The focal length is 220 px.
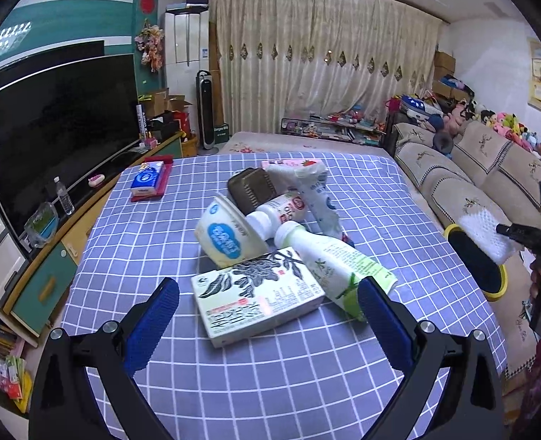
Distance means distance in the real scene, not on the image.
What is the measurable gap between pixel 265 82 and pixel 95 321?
112.88 inches

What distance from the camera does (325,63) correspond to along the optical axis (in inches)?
84.62

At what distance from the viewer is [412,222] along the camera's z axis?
34.5 centimetres

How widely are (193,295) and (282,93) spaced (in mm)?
2806

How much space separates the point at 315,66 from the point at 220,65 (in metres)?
1.192

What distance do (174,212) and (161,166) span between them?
0.131 m

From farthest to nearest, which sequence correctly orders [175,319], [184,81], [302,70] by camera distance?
1. [302,70]
2. [184,81]
3. [175,319]

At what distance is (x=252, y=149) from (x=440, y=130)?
2.022 m

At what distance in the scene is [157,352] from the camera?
0.558ft

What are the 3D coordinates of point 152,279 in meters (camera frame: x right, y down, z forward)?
(-0.147, 0.074, 0.240)

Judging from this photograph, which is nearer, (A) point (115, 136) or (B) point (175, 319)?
(B) point (175, 319)

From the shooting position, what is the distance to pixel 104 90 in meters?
1.077

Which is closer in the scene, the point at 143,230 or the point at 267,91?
the point at 143,230

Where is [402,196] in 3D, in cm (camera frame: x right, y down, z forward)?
(28.5, -5.0, 41.1)

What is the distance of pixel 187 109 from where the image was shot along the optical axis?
6.763 feet

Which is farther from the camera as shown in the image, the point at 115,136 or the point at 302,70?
the point at 302,70

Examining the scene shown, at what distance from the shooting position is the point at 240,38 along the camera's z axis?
2.001 meters

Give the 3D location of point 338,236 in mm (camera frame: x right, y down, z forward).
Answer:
(90, 22, 279)

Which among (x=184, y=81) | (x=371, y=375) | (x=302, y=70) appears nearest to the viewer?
(x=371, y=375)

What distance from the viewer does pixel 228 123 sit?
269.5cm

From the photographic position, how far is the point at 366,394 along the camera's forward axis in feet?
0.475

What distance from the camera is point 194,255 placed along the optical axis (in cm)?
27.6

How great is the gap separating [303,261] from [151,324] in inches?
7.34
